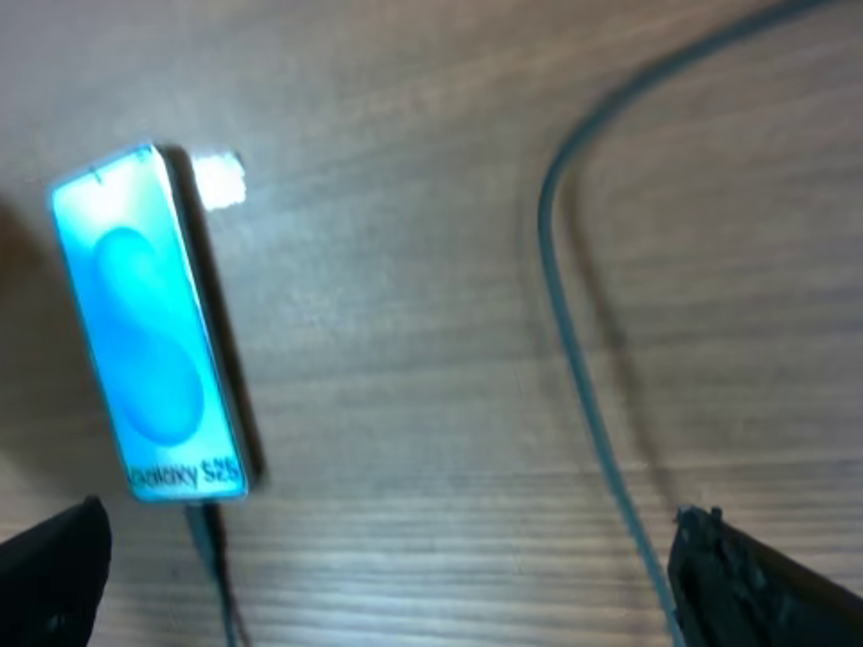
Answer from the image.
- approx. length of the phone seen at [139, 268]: 15 cm
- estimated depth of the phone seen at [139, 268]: 24 cm
